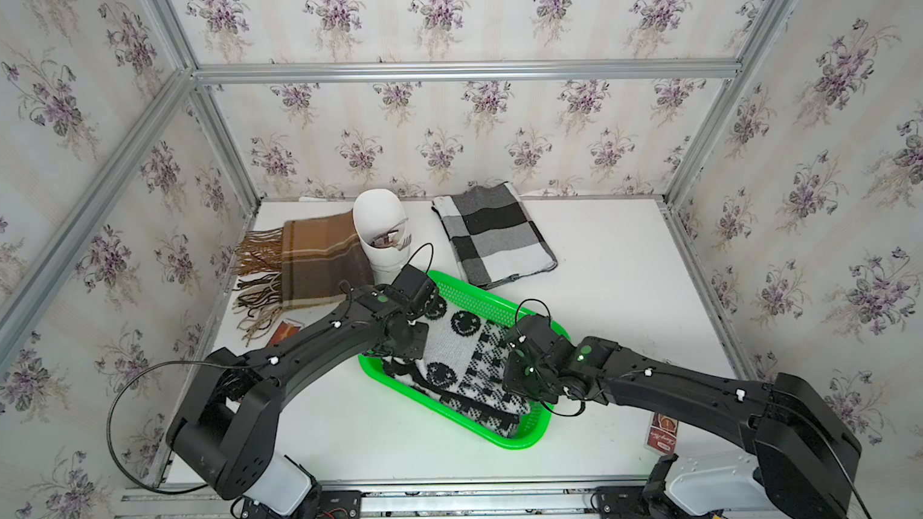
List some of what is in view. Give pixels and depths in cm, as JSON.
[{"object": "aluminium enclosure frame bars", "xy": [201, 74], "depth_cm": 95.5}]
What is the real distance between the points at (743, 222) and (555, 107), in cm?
50.5
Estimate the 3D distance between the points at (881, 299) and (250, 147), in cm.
131.2
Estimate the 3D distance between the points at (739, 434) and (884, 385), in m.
0.454
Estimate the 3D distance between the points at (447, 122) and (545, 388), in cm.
67.8
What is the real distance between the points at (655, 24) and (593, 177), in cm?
42.1
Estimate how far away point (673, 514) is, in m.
0.652
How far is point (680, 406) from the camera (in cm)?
50.4
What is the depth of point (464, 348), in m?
0.892
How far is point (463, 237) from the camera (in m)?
1.118
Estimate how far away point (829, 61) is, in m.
0.786
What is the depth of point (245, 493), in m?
0.461
